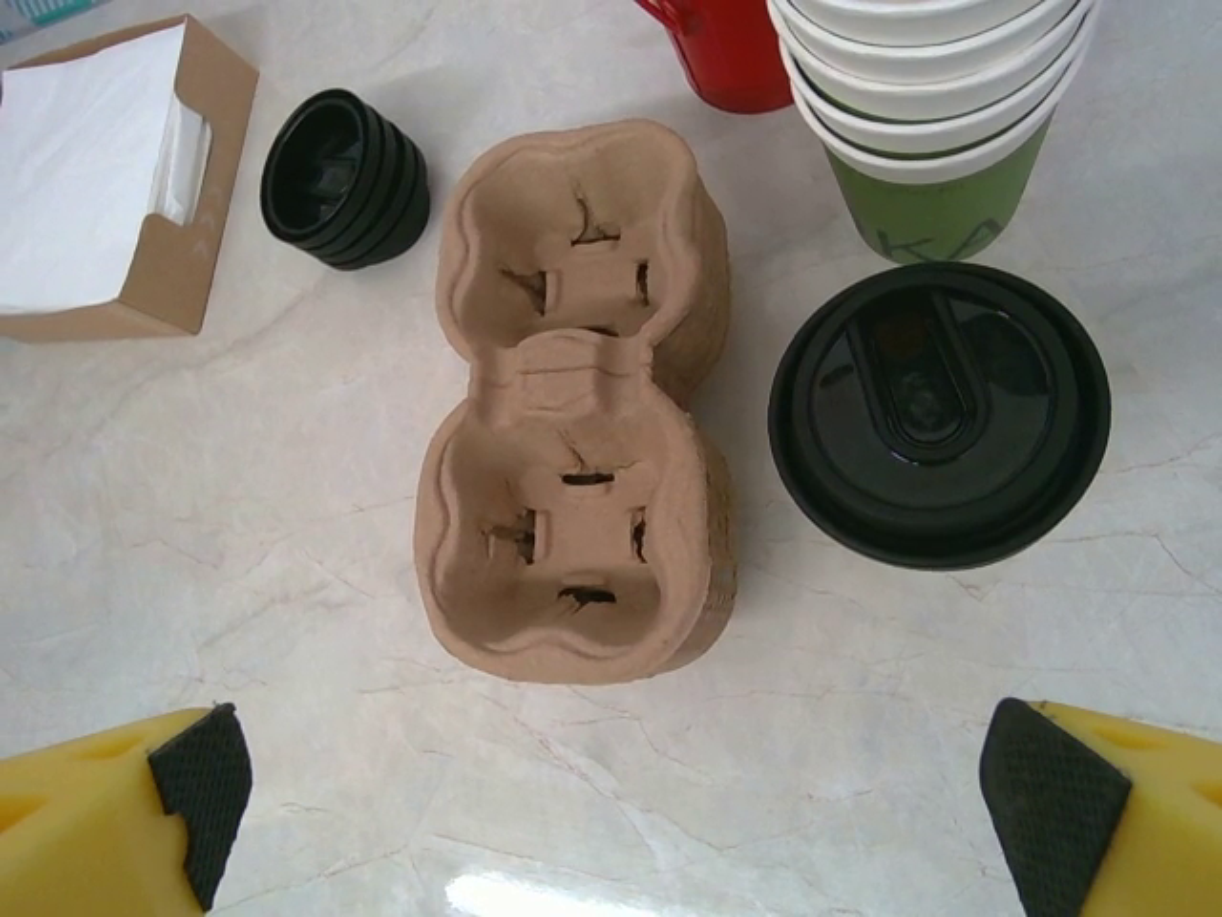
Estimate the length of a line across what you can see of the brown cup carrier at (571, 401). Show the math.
Real size ≈ 20.9 cm
Edge pixels: (566, 132), (577, 682)
Size in the image = √((577 − 566)² + (682 − 132)²) = 550 px
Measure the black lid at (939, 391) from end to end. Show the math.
Real size ≈ 8.3 cm
Edge pixels: (939, 264), (939, 568)
Size in the image = 568 − 264 = 304 px
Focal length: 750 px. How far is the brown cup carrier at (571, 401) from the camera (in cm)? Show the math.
Depth = focal length × real size ÷ size in the image = 750 × 20.9 ÷ 550 = 28.5 cm
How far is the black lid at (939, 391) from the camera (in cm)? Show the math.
Depth = focal length × real size ÷ size in the image = 750 × 8.3 ÷ 304 = 20.5 cm
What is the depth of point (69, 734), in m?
0.48
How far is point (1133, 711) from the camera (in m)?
0.27
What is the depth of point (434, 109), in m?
0.47
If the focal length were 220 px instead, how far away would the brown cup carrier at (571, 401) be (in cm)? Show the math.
Depth = focal length × real size ÷ size in the image = 220 × 20.9 ÷ 550 = 8.4 cm
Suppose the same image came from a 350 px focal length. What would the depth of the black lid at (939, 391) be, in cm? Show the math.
Depth = focal length × real size ÷ size in the image = 350 × 8.3 ÷ 304 = 9.6 cm
